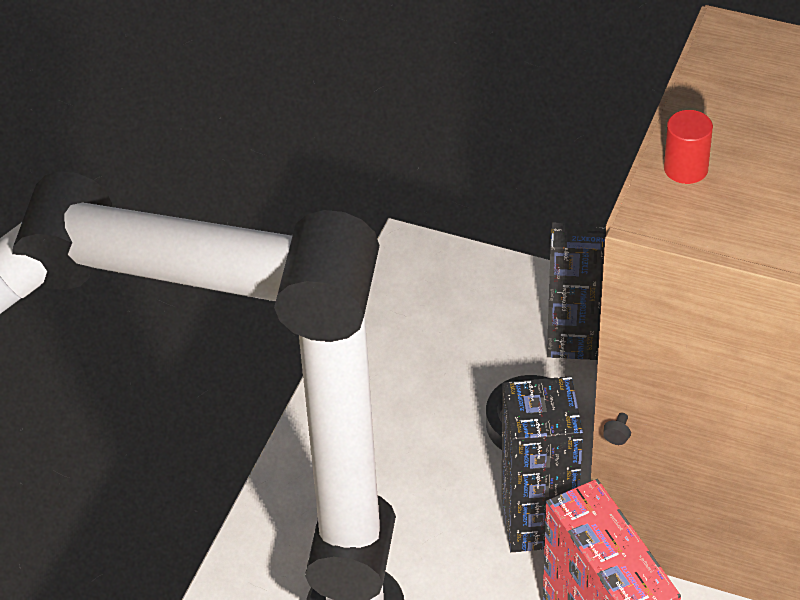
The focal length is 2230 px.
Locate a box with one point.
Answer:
(575, 290)

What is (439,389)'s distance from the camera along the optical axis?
2.539 meters

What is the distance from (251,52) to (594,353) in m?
1.655

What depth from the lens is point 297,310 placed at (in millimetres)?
1913

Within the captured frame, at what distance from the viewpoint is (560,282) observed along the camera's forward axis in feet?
8.101

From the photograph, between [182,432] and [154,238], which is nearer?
[154,238]

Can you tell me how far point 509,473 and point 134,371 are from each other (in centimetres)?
135.3

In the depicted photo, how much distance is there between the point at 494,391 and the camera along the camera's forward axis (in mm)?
2504

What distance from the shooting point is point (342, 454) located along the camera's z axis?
207.6 centimetres

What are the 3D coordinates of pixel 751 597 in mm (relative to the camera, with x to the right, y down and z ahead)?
(367, 311, 2331)

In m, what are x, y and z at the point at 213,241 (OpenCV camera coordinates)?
(-0.167, -0.052, 1.992)

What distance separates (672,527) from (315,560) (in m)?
0.379

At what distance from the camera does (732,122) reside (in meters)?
2.113

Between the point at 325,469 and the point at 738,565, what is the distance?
47.8cm

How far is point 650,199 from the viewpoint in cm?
204.8

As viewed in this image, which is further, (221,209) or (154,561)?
(221,209)

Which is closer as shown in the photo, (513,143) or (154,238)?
(154,238)

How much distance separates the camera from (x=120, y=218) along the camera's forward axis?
208.0 cm
